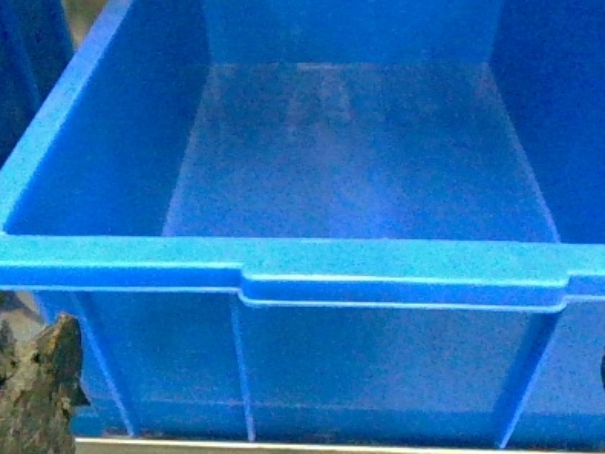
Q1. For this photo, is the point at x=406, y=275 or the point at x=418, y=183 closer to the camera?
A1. The point at x=406, y=275 is closer.

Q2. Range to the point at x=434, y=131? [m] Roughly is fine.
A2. The point at x=434, y=131 sits about 0.59 metres away.

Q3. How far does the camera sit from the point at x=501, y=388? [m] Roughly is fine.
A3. 0.30 metres or so.

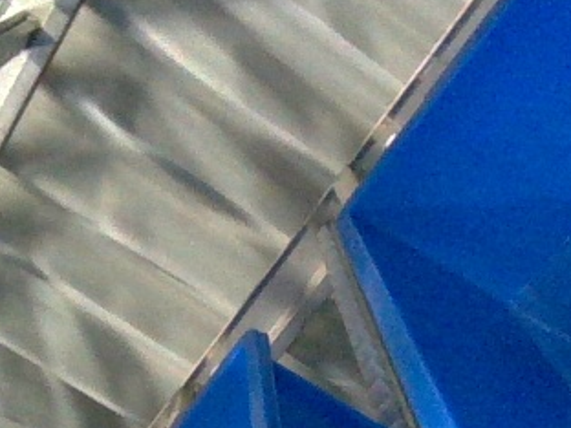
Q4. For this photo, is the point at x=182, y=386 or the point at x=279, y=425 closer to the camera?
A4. The point at x=279, y=425 is closer.

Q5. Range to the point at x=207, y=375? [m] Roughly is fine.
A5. The point at x=207, y=375 sits about 1.00 metres away.

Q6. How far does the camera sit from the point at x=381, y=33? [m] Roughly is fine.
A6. 0.92 metres or so.

